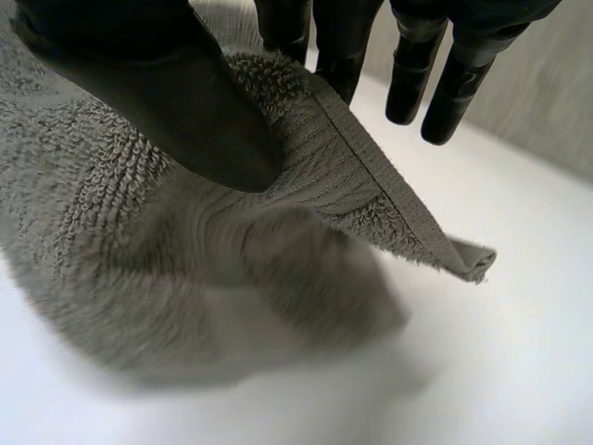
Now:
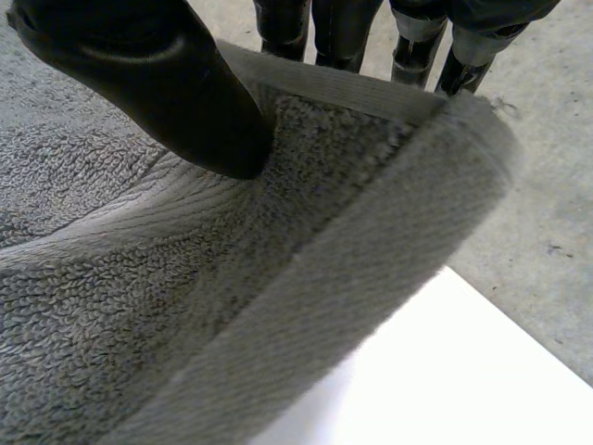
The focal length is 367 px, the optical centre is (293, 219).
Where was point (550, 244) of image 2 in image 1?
out of view
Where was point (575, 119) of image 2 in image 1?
out of view
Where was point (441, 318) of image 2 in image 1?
out of view
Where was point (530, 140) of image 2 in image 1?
out of view
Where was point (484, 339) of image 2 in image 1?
out of view
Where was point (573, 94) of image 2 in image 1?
out of view
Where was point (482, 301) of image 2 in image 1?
out of view
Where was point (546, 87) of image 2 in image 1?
out of view
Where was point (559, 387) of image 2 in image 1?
out of view
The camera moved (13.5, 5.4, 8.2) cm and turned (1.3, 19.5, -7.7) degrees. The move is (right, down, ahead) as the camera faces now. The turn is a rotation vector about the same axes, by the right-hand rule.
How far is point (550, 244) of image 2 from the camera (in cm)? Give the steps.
Same point in image 1: out of view, so can't triangulate
Depth by eye ≈ 46.0 cm
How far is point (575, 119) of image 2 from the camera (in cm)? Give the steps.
Same point in image 1: out of view, so can't triangulate
Depth by eye ≈ 43.4 cm
